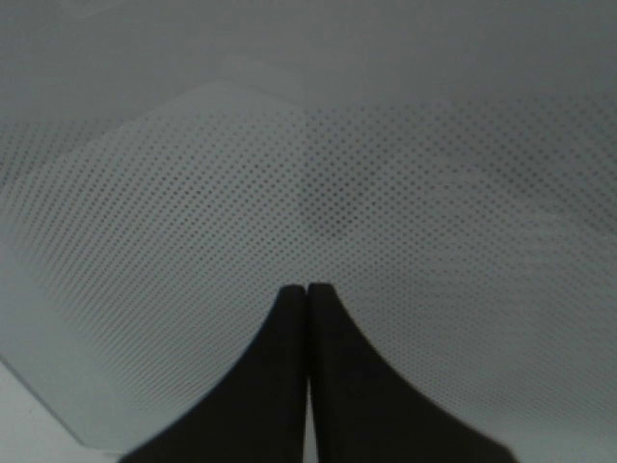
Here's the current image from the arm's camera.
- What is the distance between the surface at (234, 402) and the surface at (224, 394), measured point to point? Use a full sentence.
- The distance from the surface at (234, 402) to the surface at (224, 394) is 0.4 centimeters.
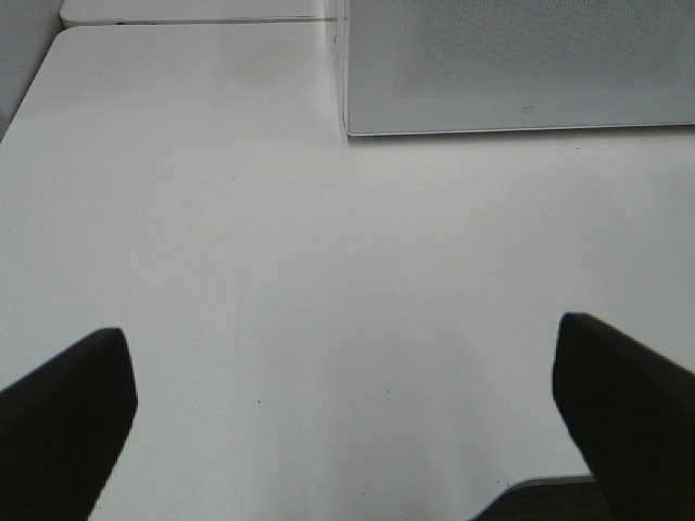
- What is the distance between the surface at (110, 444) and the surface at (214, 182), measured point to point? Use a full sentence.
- The distance from the surface at (110, 444) to the surface at (214, 182) is 42.4 centimeters.
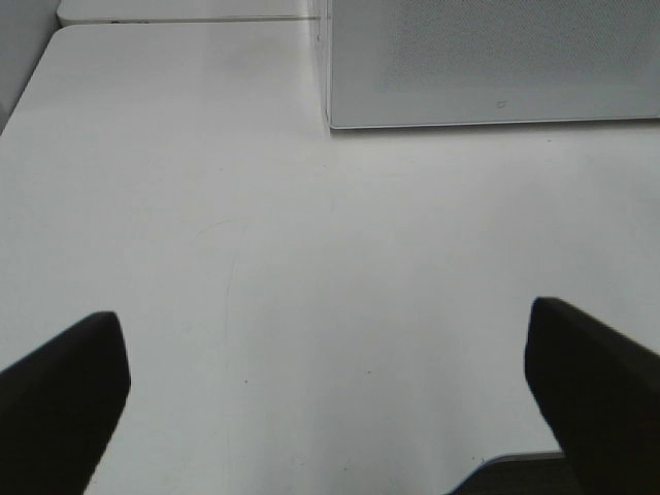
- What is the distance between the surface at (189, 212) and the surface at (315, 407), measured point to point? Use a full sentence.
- The distance from the surface at (189, 212) to the surface at (315, 407) is 22.5 centimeters.
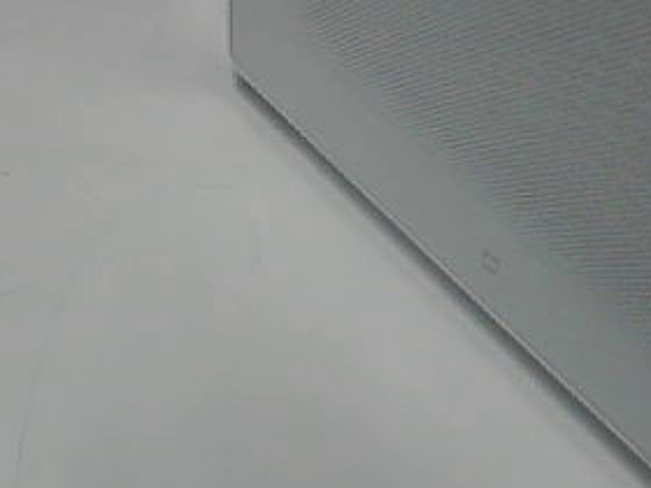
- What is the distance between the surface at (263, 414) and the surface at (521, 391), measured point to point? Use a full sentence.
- The distance from the surface at (263, 414) to the surface at (521, 391) is 10.1 centimeters.
